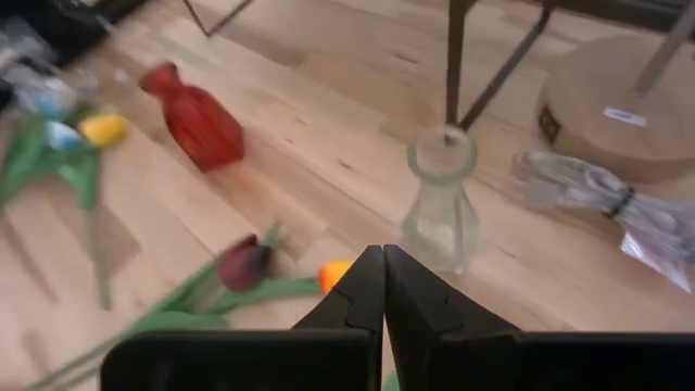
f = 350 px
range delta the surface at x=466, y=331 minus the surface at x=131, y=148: -377 mm
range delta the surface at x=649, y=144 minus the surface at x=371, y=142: -94 mm
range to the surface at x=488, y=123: 343 mm
